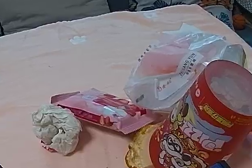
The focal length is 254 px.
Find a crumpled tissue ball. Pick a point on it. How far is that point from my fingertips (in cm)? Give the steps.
Where the fingertips would meet: pixel (105, 158), depth ≈ 13.1 cm
Crumpled tissue ball: pixel (57, 127), depth ≈ 28.7 cm
Forward = object depth - fingertip depth = 28.7 - 13.1 = 15.6 cm
Right of the fingertips ≈ -5.6 cm
Down from the fingertips ≈ 0.6 cm
Distance = √(forward² + right² + down²) = √(15.6² + (-5.6)² + 0.6²) = 16.6 cm
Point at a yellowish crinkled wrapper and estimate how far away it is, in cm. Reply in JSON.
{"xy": [138, 152], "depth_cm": 26.3}
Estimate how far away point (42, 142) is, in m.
0.315
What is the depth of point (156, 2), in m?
1.227
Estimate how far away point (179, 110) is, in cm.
19.4
